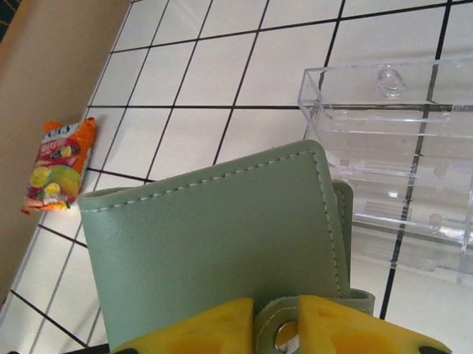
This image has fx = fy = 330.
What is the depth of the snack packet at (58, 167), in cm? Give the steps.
Real size: about 12.6 cm
Edges: (47, 210), (71, 124)
Apparent size = sqrt((71 - 47)^2 + (210 - 124)^2) = 89 px
Depth = focal length * real size / apparent size = 330 * 12.6 / 89 = 46.7 cm
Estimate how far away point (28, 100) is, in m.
0.52
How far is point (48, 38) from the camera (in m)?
0.54
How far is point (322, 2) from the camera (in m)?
0.35
